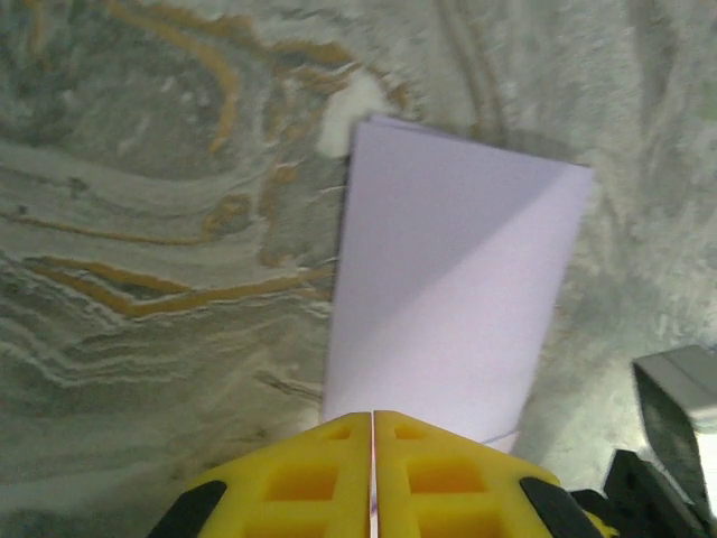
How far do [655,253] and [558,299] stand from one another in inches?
5.70

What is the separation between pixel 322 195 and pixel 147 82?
0.117 feet

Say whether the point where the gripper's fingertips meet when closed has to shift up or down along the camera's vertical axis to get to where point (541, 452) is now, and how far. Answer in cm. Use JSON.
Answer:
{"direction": "down", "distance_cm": 5.7}

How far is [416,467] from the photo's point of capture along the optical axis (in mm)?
70

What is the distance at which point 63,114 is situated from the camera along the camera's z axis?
55 mm

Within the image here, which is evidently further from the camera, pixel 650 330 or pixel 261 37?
pixel 650 330

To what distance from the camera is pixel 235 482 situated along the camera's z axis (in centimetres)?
6.4

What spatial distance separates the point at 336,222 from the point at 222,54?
37 millimetres

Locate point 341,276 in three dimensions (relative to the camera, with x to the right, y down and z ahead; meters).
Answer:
(-0.005, 0.001, 0.095)

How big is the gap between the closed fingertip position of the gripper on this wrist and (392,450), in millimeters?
22

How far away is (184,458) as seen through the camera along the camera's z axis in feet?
0.26

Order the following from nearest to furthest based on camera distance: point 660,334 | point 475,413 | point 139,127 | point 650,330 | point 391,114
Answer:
point 139,127
point 391,114
point 475,413
point 650,330
point 660,334

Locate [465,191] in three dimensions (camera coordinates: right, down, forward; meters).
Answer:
(0.028, -0.021, 0.120)

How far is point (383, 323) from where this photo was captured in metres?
0.11

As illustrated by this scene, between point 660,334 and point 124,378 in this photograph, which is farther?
point 660,334

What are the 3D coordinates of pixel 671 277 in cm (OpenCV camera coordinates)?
(23.3, 0.6, 33.0)

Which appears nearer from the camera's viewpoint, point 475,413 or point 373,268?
point 373,268

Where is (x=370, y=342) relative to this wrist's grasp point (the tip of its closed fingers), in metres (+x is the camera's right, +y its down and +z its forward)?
(0.000, -0.017, 0.014)

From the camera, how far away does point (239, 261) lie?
3.05 inches

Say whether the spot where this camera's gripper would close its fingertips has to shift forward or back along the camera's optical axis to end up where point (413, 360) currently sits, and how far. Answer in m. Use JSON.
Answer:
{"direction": "forward", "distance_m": 0.029}

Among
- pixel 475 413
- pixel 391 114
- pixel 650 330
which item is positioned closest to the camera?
pixel 391 114

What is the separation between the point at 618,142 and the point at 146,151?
0.633 ft

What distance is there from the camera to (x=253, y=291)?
0.08m

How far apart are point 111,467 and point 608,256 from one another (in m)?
0.22

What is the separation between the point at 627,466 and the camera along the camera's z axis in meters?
0.19

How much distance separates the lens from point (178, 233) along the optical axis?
0.07 metres

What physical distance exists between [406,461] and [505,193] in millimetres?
92
